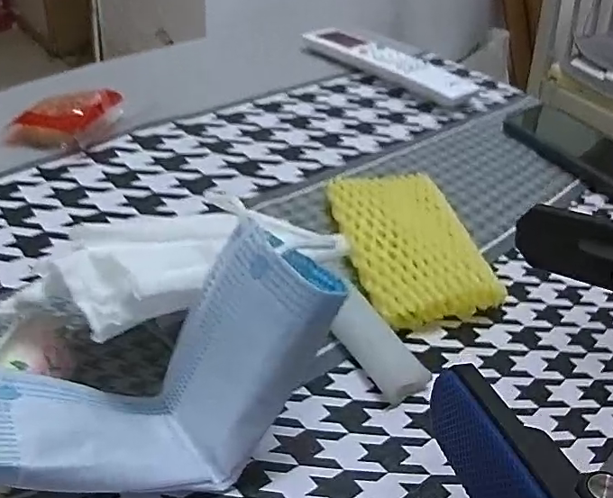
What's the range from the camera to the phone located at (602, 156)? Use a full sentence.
The distance between the lens and the phone located at (602, 156) is 39.0 cm.
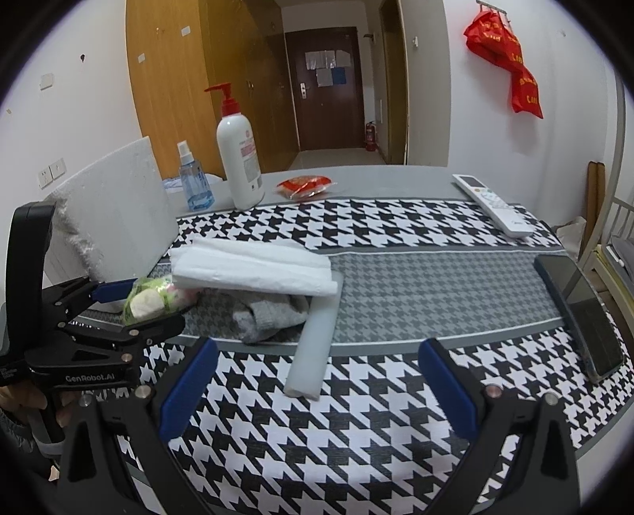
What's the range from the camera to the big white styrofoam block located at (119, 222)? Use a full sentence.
The distance between the lens and the big white styrofoam block located at (119, 222) is 20.5 cm.
